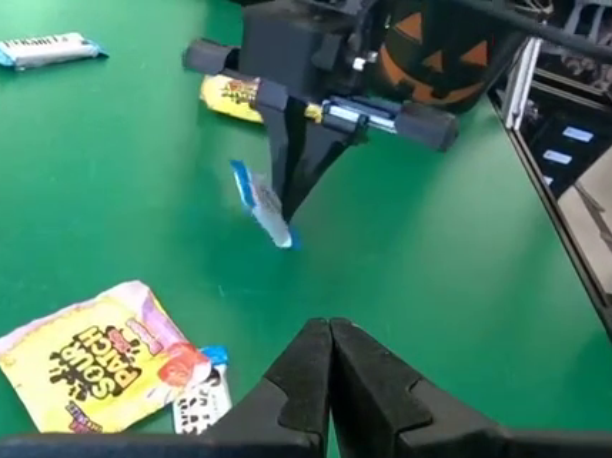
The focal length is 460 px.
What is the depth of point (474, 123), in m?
0.541
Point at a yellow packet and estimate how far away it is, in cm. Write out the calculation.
Location: (93, 357)
Endpoints: (24, 402), (175, 326)
Apparent span = sqrt((175 - 24)**2 + (402 - 326)**2) = 169 px
Actual span ~ 7.7 cm
Depth = focal length * actual span / apparent span = 460 * 7.7 / 169 = 21.0 cm
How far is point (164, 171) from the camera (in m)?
0.335
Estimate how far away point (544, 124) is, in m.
0.666
